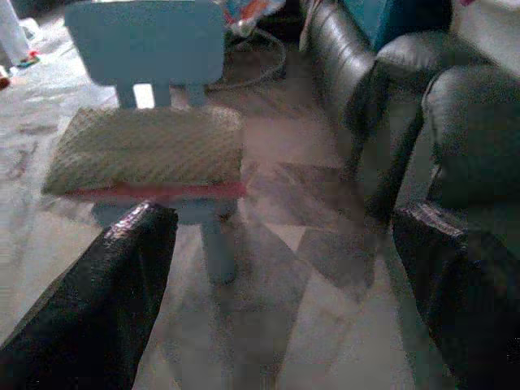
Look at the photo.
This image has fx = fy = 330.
Query: Please estimate the real-world length of the dotted fabric, taking its longest visible dimension. Measure in mm.
Result: 415 millimetres.
